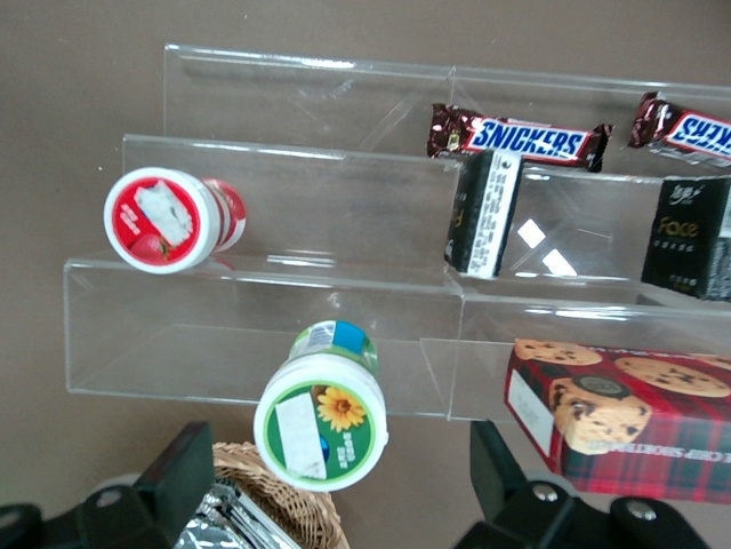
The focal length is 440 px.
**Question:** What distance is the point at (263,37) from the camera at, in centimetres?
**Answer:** Approximately 37.0cm.

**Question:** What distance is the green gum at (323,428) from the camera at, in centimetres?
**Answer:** Approximately 17.8cm.

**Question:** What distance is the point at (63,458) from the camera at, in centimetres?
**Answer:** Approximately 42.4cm.

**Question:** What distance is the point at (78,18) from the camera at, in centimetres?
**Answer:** Approximately 36.5cm.

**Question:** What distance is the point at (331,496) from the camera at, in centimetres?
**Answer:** Approximately 43.3cm.

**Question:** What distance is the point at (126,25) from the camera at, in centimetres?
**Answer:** Approximately 36.6cm.

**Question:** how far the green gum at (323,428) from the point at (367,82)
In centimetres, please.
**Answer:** Approximately 30.2cm.

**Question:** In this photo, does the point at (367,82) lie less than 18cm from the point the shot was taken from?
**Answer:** No.

